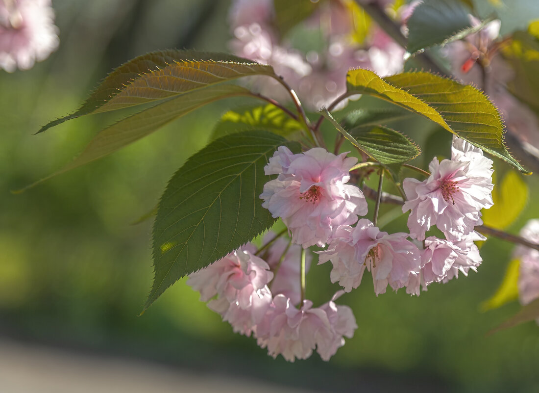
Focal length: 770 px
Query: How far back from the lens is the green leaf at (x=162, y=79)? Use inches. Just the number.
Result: 11.9
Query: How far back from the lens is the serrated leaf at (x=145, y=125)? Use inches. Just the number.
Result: 13.4
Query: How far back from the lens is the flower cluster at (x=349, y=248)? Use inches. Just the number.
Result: 12.3
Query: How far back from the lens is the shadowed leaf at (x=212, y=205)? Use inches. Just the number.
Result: 12.7
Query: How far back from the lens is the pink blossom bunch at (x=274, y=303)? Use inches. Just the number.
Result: 14.2
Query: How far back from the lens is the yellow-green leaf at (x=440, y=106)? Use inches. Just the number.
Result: 12.4
